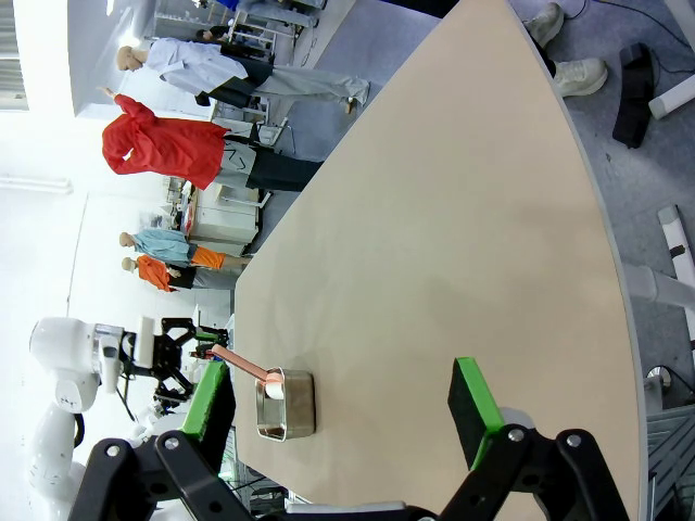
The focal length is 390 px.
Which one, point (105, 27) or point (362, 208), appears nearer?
point (362, 208)

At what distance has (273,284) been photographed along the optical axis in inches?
35.46

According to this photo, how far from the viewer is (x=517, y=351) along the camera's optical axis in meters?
0.29

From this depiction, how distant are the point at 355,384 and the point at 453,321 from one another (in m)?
0.20

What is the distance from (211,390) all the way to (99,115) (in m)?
4.94

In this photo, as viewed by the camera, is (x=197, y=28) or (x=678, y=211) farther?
(x=197, y=28)

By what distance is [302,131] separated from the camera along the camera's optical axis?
3.53m

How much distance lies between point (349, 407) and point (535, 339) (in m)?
0.32

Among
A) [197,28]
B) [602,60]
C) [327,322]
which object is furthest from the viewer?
[197,28]

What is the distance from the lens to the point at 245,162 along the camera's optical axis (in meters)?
2.35

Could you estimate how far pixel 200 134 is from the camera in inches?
83.32

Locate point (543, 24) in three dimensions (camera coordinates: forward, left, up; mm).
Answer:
(1056, -676, 847)

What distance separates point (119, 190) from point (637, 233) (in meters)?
5.19

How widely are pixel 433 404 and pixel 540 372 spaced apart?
0.13m

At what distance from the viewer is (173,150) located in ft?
6.64

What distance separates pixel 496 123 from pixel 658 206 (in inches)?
32.13

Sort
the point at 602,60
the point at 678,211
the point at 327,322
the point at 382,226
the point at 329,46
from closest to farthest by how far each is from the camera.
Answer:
the point at 382,226
the point at 327,322
the point at 678,211
the point at 602,60
the point at 329,46

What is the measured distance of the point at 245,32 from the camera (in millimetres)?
4087

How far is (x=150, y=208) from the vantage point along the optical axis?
4.51 m

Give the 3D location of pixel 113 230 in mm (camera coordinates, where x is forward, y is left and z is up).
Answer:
(4191, 2887, 457)

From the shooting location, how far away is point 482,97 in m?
0.35

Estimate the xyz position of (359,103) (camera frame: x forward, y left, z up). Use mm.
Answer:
(2568, -76, 1145)

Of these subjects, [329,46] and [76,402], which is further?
[329,46]
